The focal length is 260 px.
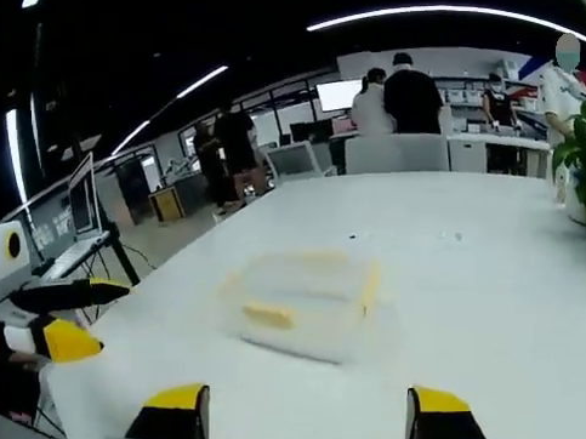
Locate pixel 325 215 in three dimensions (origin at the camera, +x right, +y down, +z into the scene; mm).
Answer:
(86, -12, 671)

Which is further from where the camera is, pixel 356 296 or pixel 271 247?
pixel 271 247

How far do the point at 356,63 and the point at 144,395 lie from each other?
5332 mm

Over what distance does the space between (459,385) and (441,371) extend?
0.03m

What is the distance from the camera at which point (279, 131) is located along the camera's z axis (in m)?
5.44

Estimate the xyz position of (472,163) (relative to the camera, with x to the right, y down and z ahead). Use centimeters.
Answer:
(178.6, -66.5, 209.7)

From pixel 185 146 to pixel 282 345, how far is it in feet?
20.99

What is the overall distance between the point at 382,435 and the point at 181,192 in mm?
4956

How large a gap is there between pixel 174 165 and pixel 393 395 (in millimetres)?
5758

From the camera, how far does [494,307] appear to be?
0.23m

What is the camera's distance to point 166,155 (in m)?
5.92

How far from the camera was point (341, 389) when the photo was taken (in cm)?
20.2

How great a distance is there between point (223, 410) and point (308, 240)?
38.8 cm

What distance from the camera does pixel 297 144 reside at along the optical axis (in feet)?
7.18

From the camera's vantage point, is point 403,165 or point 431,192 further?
point 403,165

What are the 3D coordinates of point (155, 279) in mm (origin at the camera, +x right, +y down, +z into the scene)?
(-352, 139, 573)

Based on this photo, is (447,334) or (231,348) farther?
(231,348)

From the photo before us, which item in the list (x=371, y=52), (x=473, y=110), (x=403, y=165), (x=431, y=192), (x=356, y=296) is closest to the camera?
(x=356, y=296)

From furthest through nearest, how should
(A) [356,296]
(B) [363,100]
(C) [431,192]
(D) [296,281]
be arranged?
(B) [363,100]
(C) [431,192]
(D) [296,281]
(A) [356,296]

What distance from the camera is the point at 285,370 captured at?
0.24 m

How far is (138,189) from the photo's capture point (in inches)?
216.20

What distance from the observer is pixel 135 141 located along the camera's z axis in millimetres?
5459

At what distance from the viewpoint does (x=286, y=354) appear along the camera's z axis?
264 millimetres
